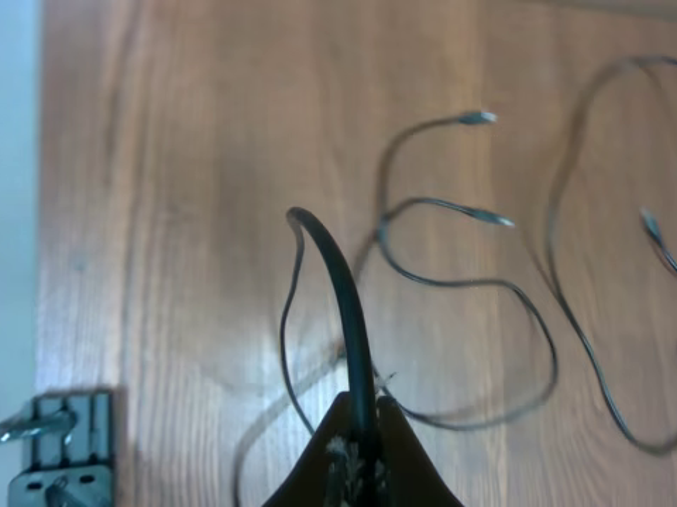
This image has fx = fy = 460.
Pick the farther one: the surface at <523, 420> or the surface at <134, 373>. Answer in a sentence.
Between the surface at <134, 373> and the surface at <523, 420>, the one that lies farther from the camera is the surface at <523, 420>.
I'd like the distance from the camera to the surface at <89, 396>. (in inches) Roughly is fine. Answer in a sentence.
From where the picture was taken, the surface at <89, 396> is about 15 inches away.
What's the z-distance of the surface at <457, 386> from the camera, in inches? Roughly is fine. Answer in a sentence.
The scene depth at the surface at <457, 386> is 18 inches.
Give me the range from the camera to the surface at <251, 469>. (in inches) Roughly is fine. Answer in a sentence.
The surface at <251, 469> appears at a camera distance of 16 inches.
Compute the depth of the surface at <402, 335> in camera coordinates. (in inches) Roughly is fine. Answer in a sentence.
Seen from the camera, the surface at <402, 335> lies at a depth of 18 inches.
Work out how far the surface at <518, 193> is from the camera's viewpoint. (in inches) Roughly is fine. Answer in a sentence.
The depth of the surface at <518, 193> is 19 inches.
